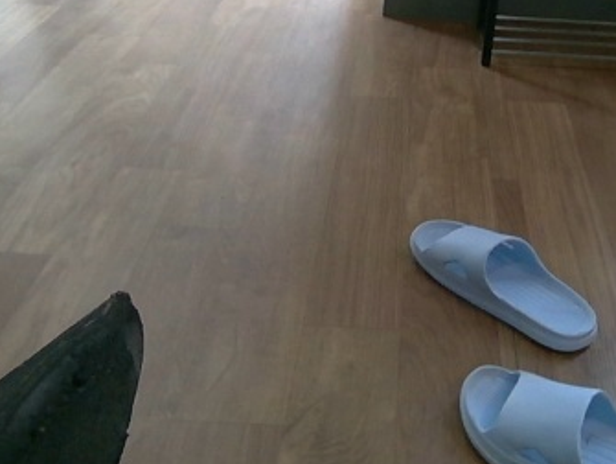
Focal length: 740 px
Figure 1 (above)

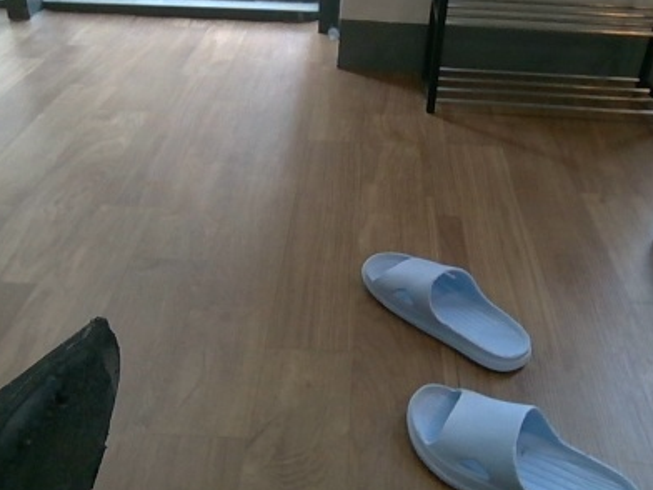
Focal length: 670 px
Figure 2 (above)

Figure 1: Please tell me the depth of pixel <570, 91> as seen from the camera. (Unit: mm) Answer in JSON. {"estimate_mm": 1143}
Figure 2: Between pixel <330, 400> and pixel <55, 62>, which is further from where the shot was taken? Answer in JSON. {"estimate": "pixel <55, 62>"}
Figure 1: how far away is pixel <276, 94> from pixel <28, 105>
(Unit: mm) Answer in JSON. {"estimate_mm": 404}
